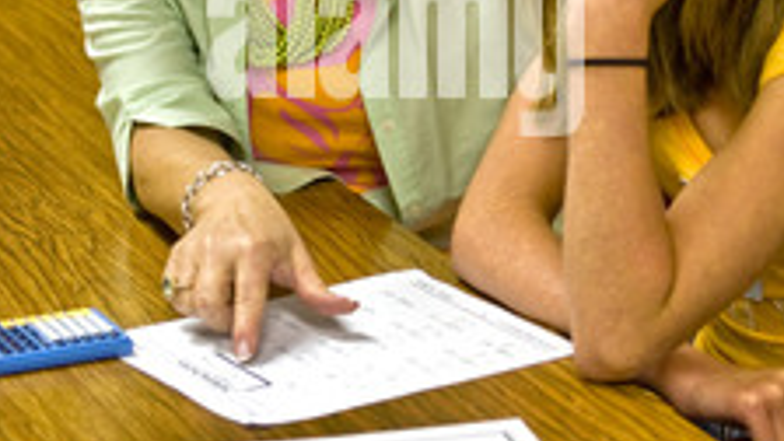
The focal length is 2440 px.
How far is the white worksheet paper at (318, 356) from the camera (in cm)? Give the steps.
Endpoints: (126, 361), (568, 345)
Physical size ~ 30.2 cm
Apparent size = sqrt((568 - 126)**2 + (361 - 345)**2) = 442 px
Distance from the camera = focal length * physical size / apparent size = 2440 * 30.2 / 442 = 166.7 cm
